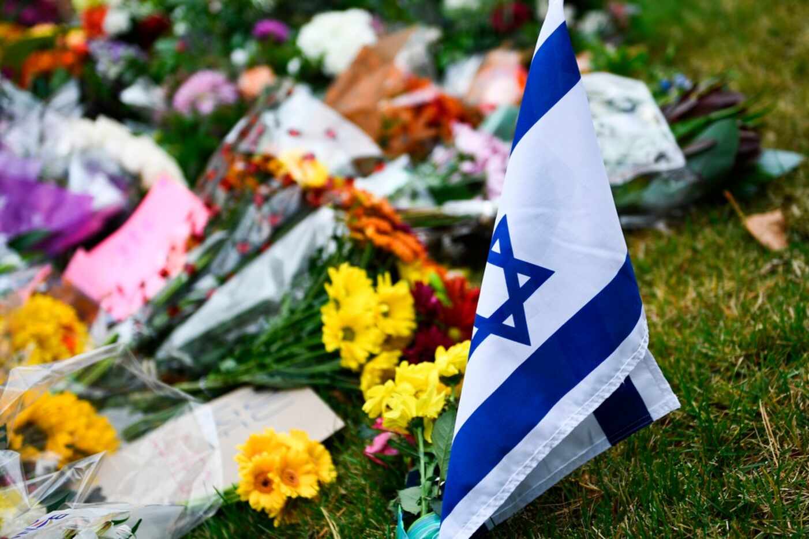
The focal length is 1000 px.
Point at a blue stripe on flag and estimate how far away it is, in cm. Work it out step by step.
Location: (541, 384)
Endpoints: (442, 515), (636, 284)
Size in the image = sqrt((636 - 442)^2 + (515 - 284)^2) = 302 px
True size ≈ 27.0 cm
Depth = focal length * true size / size in the image = 1000 * 27.0 / 302 = 89.4 cm
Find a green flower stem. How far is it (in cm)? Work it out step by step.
Location: (422, 470)
Endpoints: (419, 426), (424, 514)
Size in the image = sqrt((424 - 419)^2 + (514 - 426)^2) = 88 px
True size ≈ 8.6 cm
Depth = focal length * true size / size in the image = 1000 * 8.6 / 88 = 97.7 cm
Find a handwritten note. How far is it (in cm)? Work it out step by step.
Location: (195, 453)
Endpoints: (103, 487), (321, 400)
Size in the image = sqrt((321 - 103)^2 + (487 - 400)^2) = 235 px
True size ≈ 27.4 cm
Depth = focal length * true size / size in the image = 1000 * 27.4 / 235 = 116.6 cm
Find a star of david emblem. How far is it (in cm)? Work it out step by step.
Location: (516, 291)
Endpoints: (505, 215), (505, 338)
Size in the image = 338 - 215 = 123 px
True size ≈ 11.1 cm
Depth = focal length * true size / size in the image = 1000 * 11.1 / 123 = 90.2 cm
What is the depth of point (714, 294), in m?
1.26
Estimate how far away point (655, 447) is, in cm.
103.8
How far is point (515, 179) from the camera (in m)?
0.89
